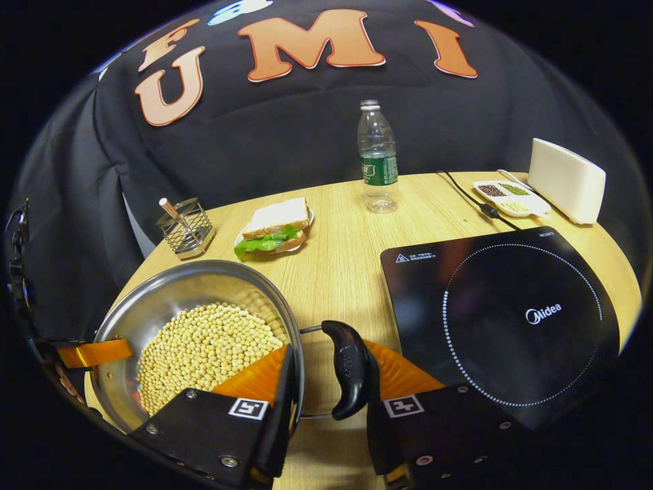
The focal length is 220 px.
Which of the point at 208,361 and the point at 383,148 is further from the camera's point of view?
the point at 383,148

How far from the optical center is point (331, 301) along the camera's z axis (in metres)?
0.249

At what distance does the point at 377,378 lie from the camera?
0.281 ft

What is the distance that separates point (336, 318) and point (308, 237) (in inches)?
7.50

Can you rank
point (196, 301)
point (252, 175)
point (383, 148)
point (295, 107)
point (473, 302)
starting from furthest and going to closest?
point (252, 175) → point (295, 107) → point (383, 148) → point (196, 301) → point (473, 302)

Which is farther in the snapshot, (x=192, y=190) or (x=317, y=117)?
(x=192, y=190)

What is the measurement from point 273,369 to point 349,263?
21.2cm

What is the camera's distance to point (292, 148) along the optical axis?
541 mm

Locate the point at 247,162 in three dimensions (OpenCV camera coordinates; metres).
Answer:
(-0.230, -0.277, 0.570)

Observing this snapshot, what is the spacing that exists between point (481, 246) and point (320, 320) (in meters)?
0.205

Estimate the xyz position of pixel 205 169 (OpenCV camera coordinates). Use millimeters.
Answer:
(-387, -277, 578)

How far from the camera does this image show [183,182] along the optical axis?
0.605m

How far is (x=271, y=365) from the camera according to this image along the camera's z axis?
10.6cm

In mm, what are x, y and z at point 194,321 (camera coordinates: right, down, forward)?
(-168, 109, 221)

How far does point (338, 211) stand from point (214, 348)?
1.156ft

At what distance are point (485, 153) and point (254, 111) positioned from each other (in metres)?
0.710

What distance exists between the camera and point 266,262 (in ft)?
1.126

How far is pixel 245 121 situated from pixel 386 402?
66.7cm

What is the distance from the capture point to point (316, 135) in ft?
1.687

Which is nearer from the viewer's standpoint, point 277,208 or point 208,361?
point 208,361

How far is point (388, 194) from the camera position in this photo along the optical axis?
14.16 inches

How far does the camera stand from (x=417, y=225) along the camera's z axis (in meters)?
0.335

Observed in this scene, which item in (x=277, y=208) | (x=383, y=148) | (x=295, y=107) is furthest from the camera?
(x=295, y=107)
